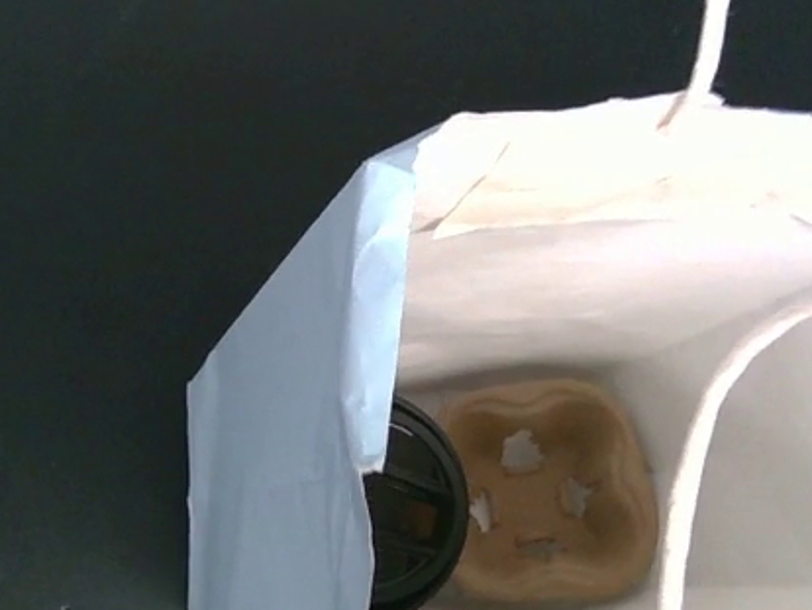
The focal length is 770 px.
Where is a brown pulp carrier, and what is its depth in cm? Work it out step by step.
Location: (550, 491)
Edge pixels: (539, 379), (562, 607)
Apparent size = √((562 - 539)² + (607 - 379)²) = 229 px
Physical size ≈ 10.8 cm
Depth = focal length · physical size / apparent size = 770 · 10.8 / 229 = 36.3 cm
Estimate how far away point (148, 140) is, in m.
0.413
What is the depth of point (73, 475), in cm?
36.0
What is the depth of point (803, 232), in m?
0.234
